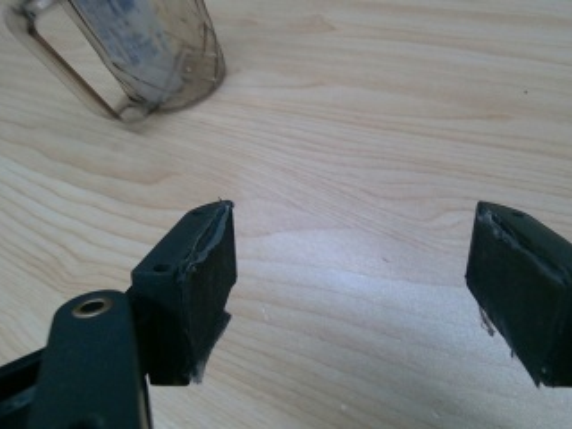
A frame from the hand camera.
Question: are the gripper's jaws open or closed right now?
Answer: open, nothing between them

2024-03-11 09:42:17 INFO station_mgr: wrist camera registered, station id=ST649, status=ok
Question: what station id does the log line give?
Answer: the station id is ST649.

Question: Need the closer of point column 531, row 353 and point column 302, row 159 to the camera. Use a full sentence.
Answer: Depth-wise, of point column 531, row 353 and point column 302, row 159, the nearer is point column 531, row 353.

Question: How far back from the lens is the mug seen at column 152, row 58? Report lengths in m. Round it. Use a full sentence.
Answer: The mug seen at column 152, row 58 has a depth from the camera of 0.23 m.

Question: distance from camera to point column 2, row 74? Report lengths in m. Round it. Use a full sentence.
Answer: The estimated depth of point column 2, row 74 from the camera is 0.35 m.

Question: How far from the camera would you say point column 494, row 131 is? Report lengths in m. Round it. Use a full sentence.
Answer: The estimated depth of point column 494, row 131 from the camera is 0.20 m.

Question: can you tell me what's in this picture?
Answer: a black two-jaw gripper hovers over a light wood-grain surface, with a see-through brownish cup with a handle at the top left.

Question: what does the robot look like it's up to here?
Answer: it seems to be moving its gripper over the table, maybe to pick up the clear cup.

